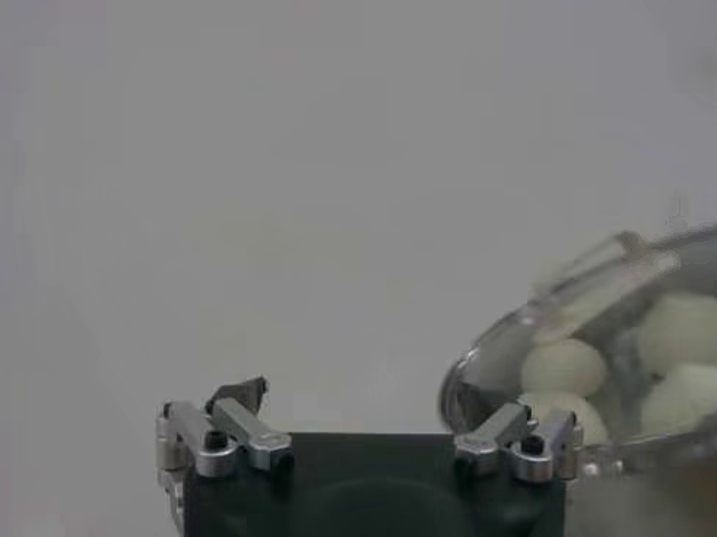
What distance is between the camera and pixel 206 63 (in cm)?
65.0

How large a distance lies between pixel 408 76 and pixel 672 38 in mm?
383

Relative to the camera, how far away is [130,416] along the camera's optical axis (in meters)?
0.64

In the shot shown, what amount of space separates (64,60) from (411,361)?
627mm

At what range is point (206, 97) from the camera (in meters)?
0.65

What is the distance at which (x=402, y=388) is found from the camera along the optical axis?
2.230ft

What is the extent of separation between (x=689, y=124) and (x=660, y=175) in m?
0.09

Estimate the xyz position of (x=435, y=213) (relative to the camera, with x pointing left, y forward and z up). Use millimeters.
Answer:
(-109, 689, 78)

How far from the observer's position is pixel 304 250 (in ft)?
2.20

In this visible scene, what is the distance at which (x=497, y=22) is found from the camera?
2.210 feet

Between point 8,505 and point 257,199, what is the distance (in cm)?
53.0

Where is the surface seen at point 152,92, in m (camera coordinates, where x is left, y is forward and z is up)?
(0.281, 0.644, 0.240)

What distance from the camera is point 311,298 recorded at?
26.37 inches

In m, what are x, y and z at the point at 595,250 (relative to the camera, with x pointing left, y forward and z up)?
(-0.340, 0.700, 0.026)

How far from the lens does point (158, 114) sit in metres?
0.65

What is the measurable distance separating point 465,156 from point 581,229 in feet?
0.64

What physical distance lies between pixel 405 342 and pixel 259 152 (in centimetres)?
33.5

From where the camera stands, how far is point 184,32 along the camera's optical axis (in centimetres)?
64.6
